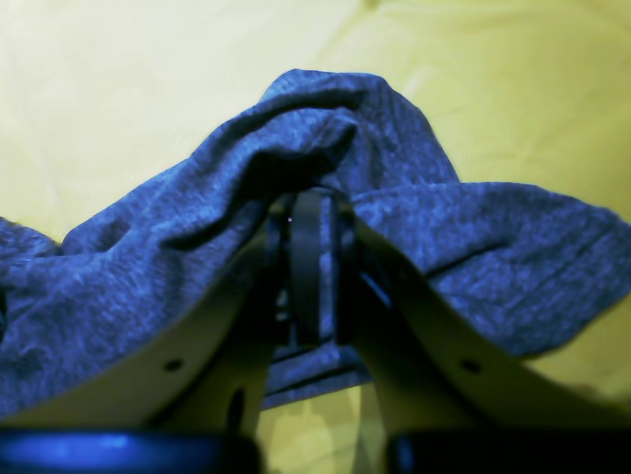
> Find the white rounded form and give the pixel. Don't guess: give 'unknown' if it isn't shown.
unknown
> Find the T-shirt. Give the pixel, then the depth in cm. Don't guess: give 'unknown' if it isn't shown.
[183, 251], 17 cm
